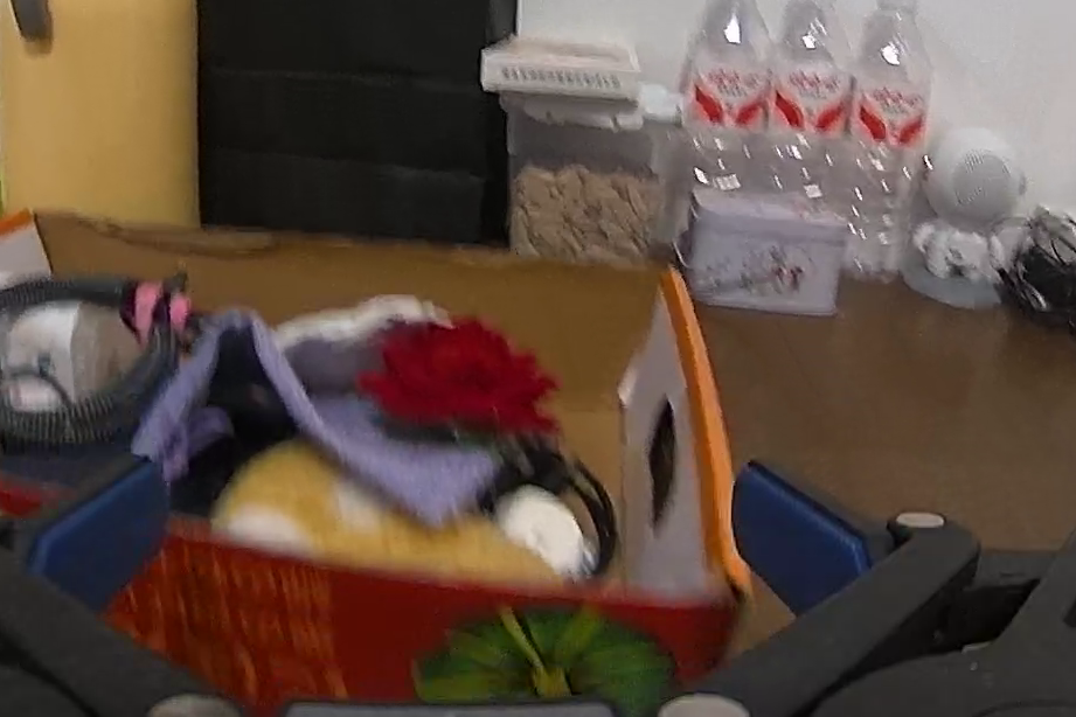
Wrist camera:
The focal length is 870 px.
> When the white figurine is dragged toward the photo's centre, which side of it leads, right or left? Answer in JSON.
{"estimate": "left"}
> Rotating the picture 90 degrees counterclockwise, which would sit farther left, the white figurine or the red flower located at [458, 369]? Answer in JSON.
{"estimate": "the white figurine"}
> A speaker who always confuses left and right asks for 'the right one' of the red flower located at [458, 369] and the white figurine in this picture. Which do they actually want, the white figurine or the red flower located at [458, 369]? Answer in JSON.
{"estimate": "the red flower"}
